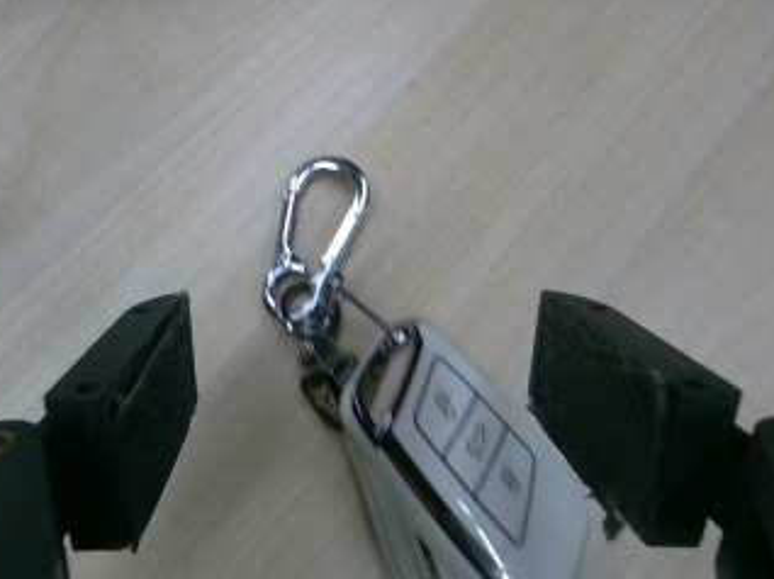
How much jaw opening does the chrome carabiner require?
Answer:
1.9cm
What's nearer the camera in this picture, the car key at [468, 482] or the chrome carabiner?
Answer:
the car key
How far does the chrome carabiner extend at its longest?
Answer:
5.1cm
